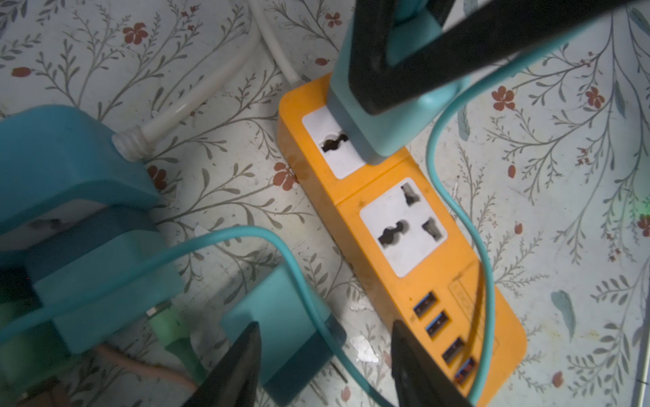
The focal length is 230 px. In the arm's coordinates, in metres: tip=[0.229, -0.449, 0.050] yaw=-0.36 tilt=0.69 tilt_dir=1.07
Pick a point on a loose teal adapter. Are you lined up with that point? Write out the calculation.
Loose teal adapter: pixel (271, 309)
Where the gripper would land, going straight down: (324, 328)
Gap right in the image ≈ -0.023 m
Gap up in the image ≈ 0.008 m
Image right, in the arm's axes = (cos(yaw), sin(yaw)) = (cos(-0.36), sin(-0.36)) = (0.936, -0.352)
Image up, in the arm's axes = (-sin(yaw), cos(yaw)) = (0.352, 0.936)
Move = gap right × image right + gap up × image up = -0.023 × (0.936, -0.352) + 0.008 × (0.352, 0.936) = (-0.019, 0.016) m
Target = tip + move = (0.229, -0.449) + (-0.019, 0.016) = (0.210, -0.433) m
Length of the move = √((-0.019)² + 0.016²) = 0.025 m
Lined up (within 0.02 m)? 0.025 ≥ 0.02, so no
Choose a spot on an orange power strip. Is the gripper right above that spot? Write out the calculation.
Orange power strip: pixel (354, 207)
Where the gripper would land, going straight down: (324, 328)
Gap right in the image ≈ 0.013 m
Gap up in the image ≈ 0.050 m
Image right, in the arm's axes = (cos(yaw), sin(yaw)) = (cos(-0.36), sin(-0.36)) = (0.936, -0.352)
Image up, in the arm's axes = (-sin(yaw), cos(yaw)) = (0.352, 0.936)
Move = gap right × image right + gap up × image up = 0.013 × (0.936, -0.352) + 0.050 × (0.352, 0.936) = (0.030, 0.042) m
Target = tip + move = (0.229, -0.449) + (0.030, 0.042) = (0.259, -0.407) m
Length of the move = √(0.030² + 0.042²) = 0.052 m
Lined up (within 0.02 m)? 0.052 ≥ 0.02, so no
